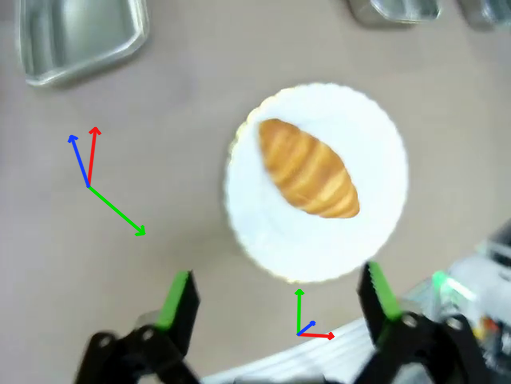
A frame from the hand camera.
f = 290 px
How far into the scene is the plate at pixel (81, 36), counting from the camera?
23.7 cm.
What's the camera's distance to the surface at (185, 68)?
27.0 cm.
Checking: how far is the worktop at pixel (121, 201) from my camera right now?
27.6 cm.
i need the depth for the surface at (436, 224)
37.8 cm.
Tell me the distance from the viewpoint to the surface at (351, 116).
30.7 cm.
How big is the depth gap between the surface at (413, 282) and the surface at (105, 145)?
12.3 cm.
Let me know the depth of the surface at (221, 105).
28.5 cm.
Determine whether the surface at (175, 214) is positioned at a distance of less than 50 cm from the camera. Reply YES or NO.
YES.
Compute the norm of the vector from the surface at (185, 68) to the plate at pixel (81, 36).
12.6 cm.
